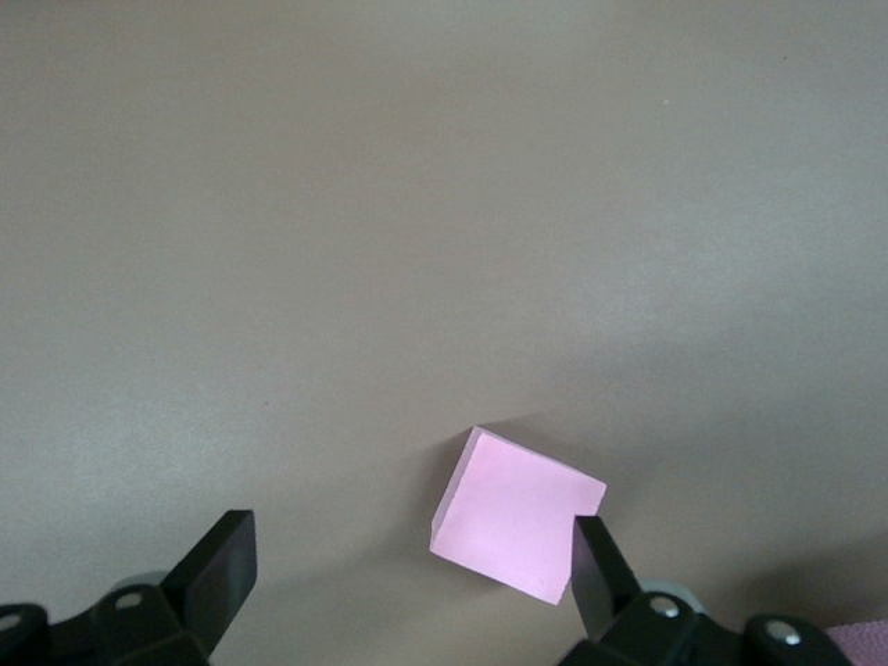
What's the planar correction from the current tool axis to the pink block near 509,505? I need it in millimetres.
right by 38 mm, then down by 21 mm
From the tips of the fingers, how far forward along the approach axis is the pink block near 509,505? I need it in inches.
3.1 in
